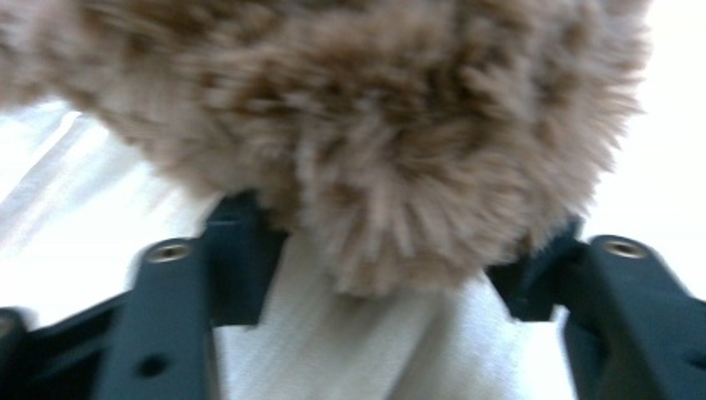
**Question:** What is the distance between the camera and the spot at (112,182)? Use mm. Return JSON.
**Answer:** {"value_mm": 146}

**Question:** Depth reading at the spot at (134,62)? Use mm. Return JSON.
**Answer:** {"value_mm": 67}

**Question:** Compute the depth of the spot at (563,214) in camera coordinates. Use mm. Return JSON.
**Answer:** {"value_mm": 73}

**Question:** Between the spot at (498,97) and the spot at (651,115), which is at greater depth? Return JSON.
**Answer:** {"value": "spot at (651,115)"}

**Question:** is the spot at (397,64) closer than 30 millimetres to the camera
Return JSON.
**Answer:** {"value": false}

